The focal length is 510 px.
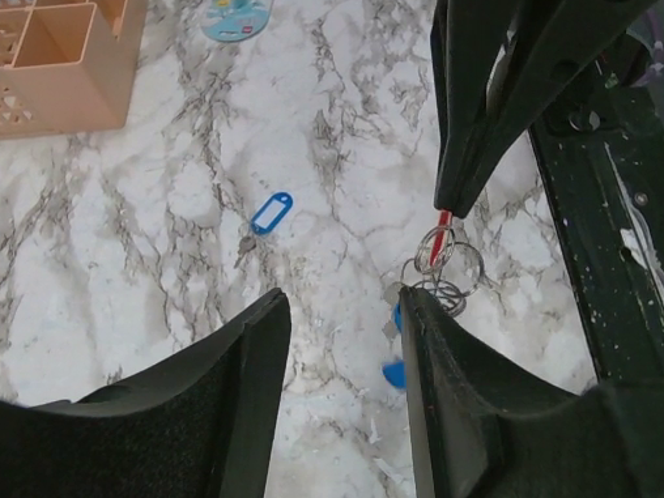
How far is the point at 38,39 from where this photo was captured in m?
0.512

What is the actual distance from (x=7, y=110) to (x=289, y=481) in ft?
1.446

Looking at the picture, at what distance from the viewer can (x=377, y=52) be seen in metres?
0.563

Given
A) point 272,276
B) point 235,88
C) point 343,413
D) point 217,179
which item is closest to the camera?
point 343,413

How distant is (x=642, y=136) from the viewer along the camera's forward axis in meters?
0.477

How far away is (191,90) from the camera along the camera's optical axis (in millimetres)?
562

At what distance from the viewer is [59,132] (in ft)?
1.796

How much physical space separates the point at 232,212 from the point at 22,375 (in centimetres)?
21.4

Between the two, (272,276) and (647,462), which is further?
(272,276)

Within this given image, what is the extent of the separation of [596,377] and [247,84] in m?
0.442

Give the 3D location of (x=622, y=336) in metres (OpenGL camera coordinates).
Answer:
(0.233, -0.070, -0.395)

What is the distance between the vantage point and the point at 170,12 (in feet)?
2.057

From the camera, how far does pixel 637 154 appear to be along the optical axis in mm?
468

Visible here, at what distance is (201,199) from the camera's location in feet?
1.620

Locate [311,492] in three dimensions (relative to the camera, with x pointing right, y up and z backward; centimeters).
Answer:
(-1.4, -17.2, -36.9)

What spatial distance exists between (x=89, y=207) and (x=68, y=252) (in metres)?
0.049

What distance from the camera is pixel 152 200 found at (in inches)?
19.63

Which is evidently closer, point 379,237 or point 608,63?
point 379,237

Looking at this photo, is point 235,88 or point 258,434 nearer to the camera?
point 258,434

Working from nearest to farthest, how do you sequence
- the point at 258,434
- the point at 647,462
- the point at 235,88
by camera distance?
the point at 647,462, the point at 258,434, the point at 235,88

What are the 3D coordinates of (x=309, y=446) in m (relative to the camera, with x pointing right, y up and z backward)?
(-0.016, -0.145, -0.383)

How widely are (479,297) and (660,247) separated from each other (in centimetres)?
16.8

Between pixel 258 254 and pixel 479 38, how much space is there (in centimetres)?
34.0
